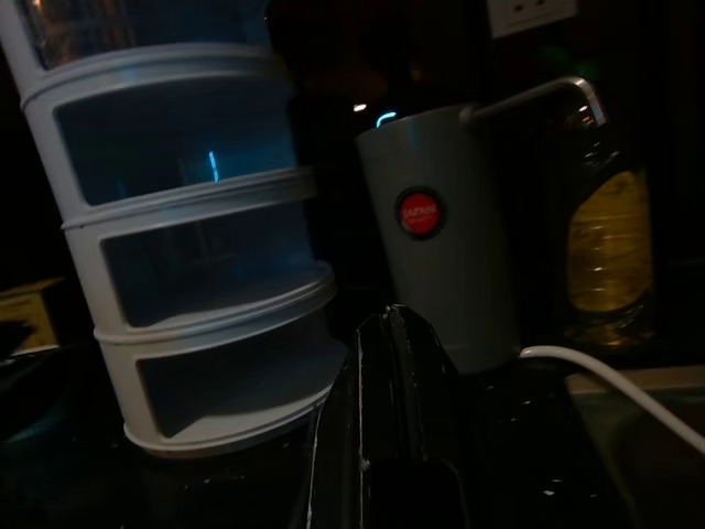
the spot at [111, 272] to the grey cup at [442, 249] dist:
273 mm
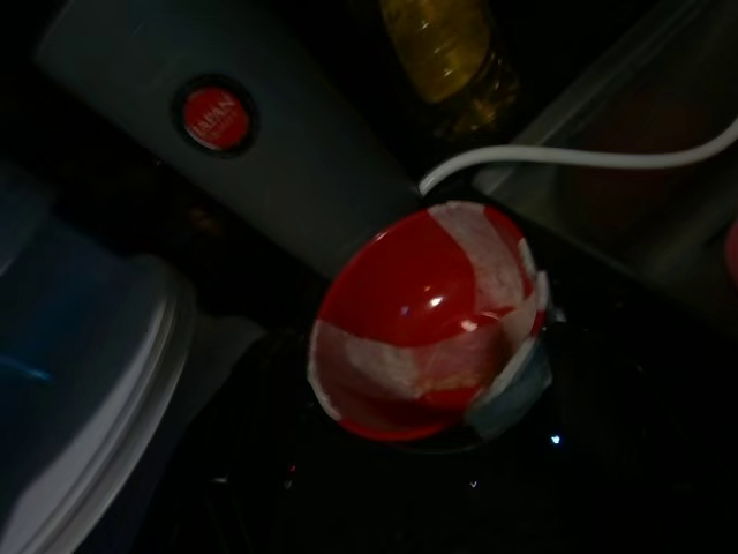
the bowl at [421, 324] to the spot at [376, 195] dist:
107 mm
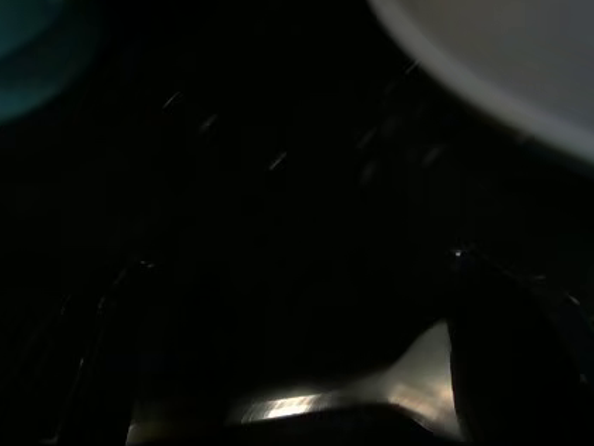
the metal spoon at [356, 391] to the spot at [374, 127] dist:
71 mm
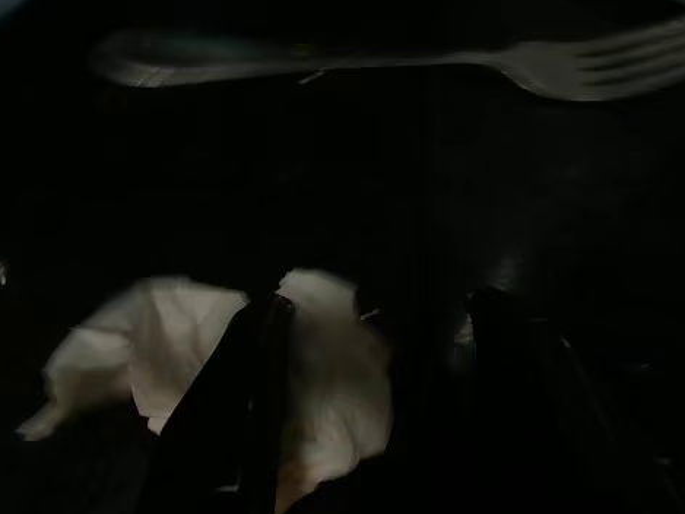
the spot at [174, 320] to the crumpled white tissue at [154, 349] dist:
7 mm
